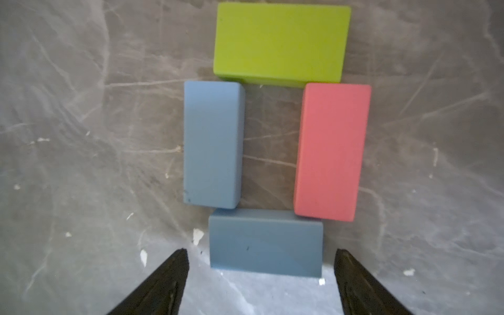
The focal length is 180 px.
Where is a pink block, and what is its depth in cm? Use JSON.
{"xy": [335, 110], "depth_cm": 8.0}
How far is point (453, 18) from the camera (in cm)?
8.1
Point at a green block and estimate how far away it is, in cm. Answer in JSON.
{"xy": [281, 44], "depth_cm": 7.9}
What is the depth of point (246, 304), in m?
0.11
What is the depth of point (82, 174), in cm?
11.5
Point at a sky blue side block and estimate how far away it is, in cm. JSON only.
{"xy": [214, 101], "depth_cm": 8.6}
